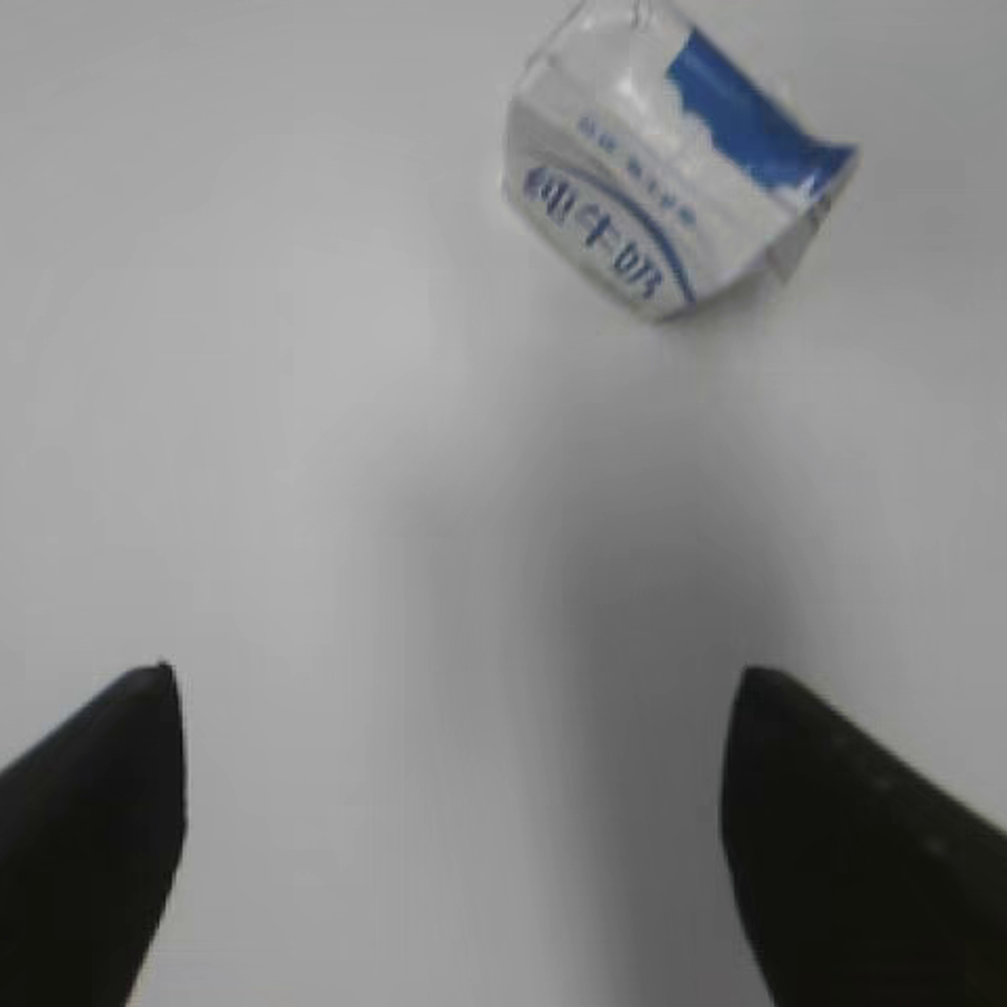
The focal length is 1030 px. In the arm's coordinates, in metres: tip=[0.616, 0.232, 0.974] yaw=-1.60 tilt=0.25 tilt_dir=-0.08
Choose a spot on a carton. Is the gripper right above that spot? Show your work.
Carton: at (670, 177)
Spot straight below the gripper: (434, 512)
Gap right in the picture ≈ 0.045 m
Gap up in the picture ≈ 0.083 m
Picture right, in the arm's axes = (cos(yaw), sin(yaw)) = (cos(-1.60), sin(-1.60)) = (-0.029, -1.000)
Picture up, in the arm's axes = (-sin(yaw), cos(yaw)) = (1.000, -0.029)
Move = gap right × picture right + gap up × picture up = 0.045 × (-0.029, -1.000) + 0.083 × (1.000, -0.029) = (0.082, -0.047) m
Target = tip + move = (0.616, 0.232) + (0.082, -0.047) = (0.698, 0.185) m
Length of the move = √(0.082² + (-0.047)²) = 0.095 m
Lined up (within 0.02 m)? 0.095 ≥ 0.02, so no
